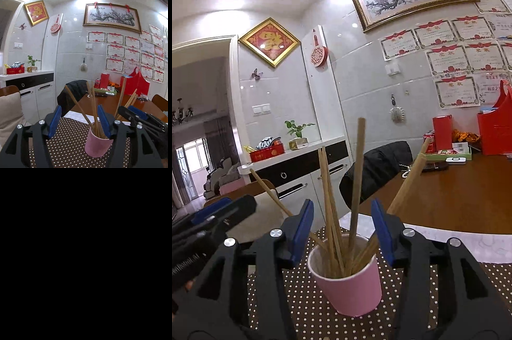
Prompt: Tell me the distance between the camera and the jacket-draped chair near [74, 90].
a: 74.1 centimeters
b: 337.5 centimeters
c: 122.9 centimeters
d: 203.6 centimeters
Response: a

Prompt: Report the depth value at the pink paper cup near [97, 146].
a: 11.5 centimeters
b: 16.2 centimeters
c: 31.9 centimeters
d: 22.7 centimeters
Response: b

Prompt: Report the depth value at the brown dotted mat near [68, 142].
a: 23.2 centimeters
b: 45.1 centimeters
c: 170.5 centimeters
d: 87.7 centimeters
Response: a

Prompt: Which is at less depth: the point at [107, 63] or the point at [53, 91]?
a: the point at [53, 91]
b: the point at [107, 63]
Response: b

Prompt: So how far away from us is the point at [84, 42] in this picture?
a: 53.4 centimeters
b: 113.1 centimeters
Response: b

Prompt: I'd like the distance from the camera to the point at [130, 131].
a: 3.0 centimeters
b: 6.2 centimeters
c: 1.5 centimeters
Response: b

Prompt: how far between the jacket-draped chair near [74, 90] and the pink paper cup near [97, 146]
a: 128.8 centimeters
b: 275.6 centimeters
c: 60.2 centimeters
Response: c

